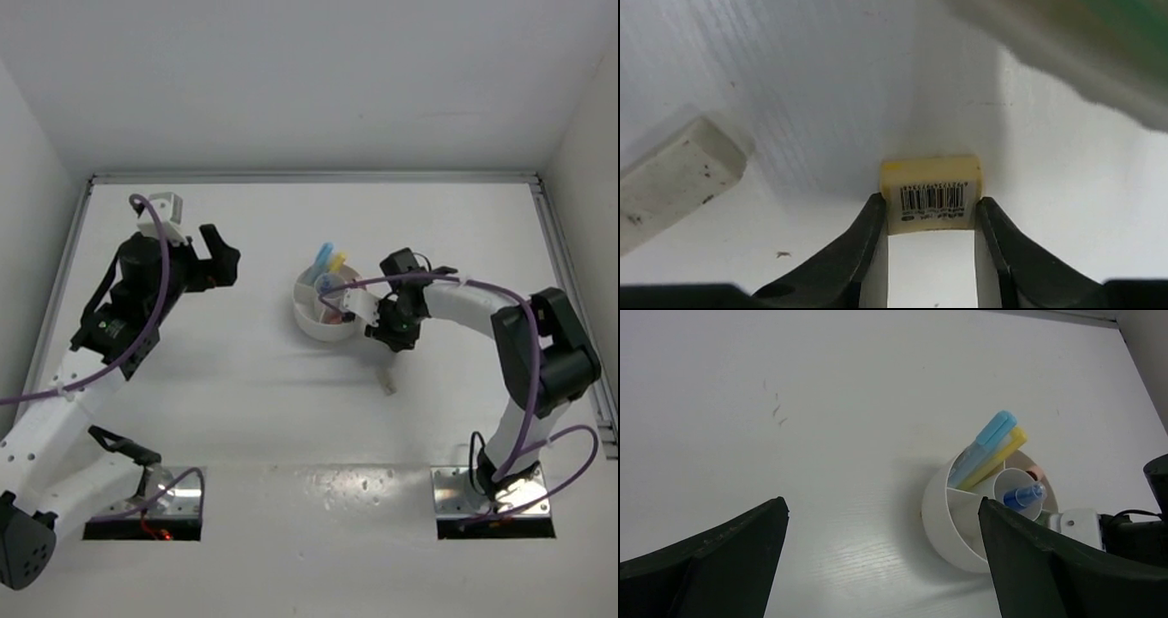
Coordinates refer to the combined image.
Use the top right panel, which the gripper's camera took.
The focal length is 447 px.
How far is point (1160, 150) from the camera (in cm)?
15.2
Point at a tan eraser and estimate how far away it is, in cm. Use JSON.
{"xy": [929, 191], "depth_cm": 14.1}
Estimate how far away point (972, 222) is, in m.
0.15
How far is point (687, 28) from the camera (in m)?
0.12
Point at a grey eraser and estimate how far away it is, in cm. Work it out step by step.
Position in the image: (662, 183)
Opposite edges: (637, 162), (677, 220)
Span in pixels = √((677 - 637)² + (220 - 162)²) = 70 px
Actual span ≈ 2.1 cm
Depth = focal length × actual span / span in pixels = 447 × 2.1 / 70 = 13.4 cm
